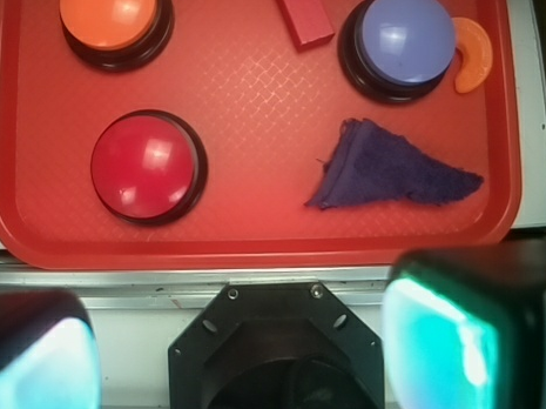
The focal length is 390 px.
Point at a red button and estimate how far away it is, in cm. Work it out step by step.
Pixel: (148, 162)
Edges: (92, 166), (204, 166)
Size in pixels = 204 - 92 = 112 px
Actual size ≈ 7.7 cm
Distance = focal length × actual size / size in pixels = 390 × 7.7 / 112 = 26.8 cm
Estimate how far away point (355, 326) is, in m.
0.26
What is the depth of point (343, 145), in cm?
29.2
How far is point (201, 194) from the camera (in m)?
0.29
